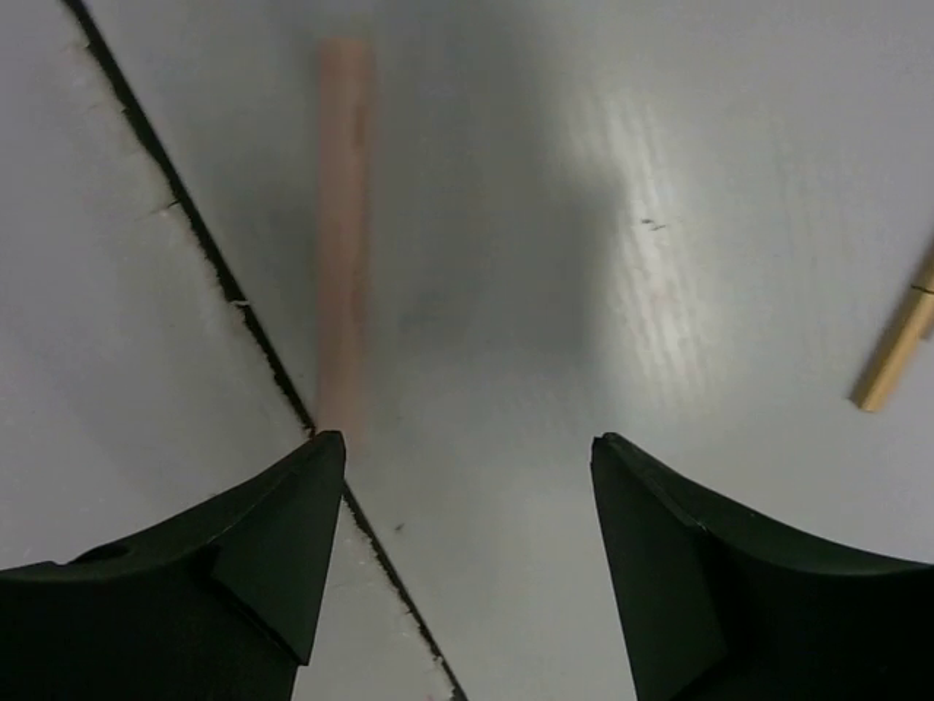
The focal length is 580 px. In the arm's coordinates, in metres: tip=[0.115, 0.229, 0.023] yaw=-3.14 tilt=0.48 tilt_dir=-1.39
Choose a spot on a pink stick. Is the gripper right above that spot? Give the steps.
Pink stick: pixel (343, 235)
Where the gripper would land: (479, 375)
Offset right in the image ~ -0.041 m
Offset up in the image ~ 0.045 m
Image right, in the arm's axes = (cos(yaw), sin(yaw)) = (cos(-3.14), sin(-3.14)) = (-1.000, -0.002)
Image up, in the arm's axes = (-sin(yaw), cos(yaw)) = (0.002, -1.000)
Move = offset right * image right + offset up * image up = -0.041 * (-1.000, -0.002) + 0.045 * (0.002, -1.000) = (0.041, -0.045) m
New position = tip + move = (0.115, 0.229) + (0.041, -0.045) = (0.156, 0.184) m
Length of the move = sqrt(0.041**2 + (-0.045)**2) = 0.061 m
Lined up (within 0.02 m)? 0.061 >= 0.02, so no
